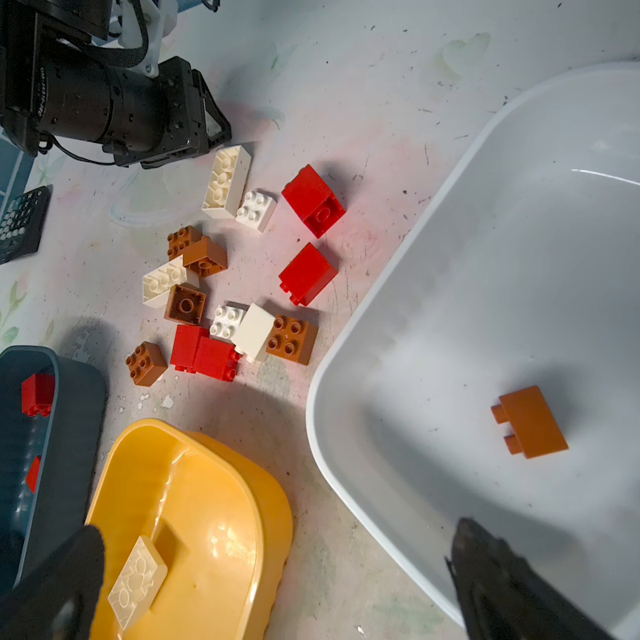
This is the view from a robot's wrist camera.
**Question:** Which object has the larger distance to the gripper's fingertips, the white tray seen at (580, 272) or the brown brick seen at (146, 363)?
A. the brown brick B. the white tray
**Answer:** A

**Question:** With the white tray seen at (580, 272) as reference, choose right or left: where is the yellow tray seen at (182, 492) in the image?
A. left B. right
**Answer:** A

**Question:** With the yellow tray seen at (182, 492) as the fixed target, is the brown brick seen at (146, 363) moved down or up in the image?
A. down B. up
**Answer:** A

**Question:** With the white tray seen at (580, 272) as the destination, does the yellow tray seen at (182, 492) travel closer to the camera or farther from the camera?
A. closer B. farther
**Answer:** A

